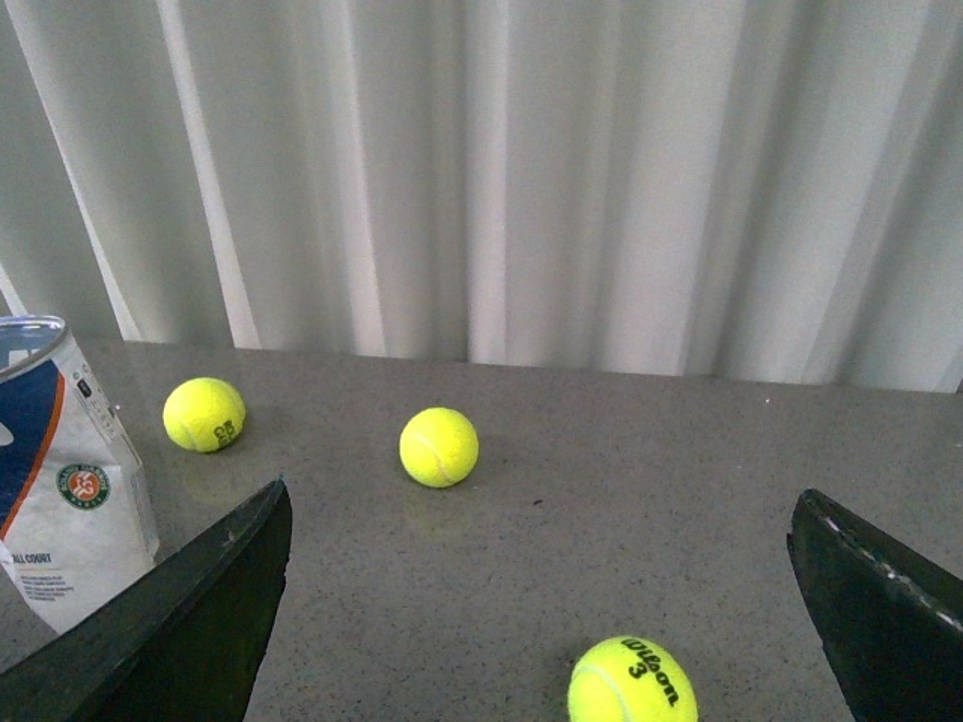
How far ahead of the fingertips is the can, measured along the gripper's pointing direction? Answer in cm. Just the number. 16
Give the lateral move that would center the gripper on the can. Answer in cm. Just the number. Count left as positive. +23
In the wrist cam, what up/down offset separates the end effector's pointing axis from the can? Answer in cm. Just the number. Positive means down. +17
